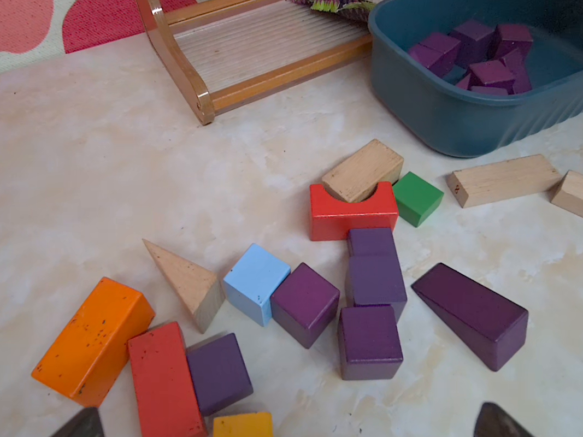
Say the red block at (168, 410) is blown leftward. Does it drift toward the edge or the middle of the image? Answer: the edge
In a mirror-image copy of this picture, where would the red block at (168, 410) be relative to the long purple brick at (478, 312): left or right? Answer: right
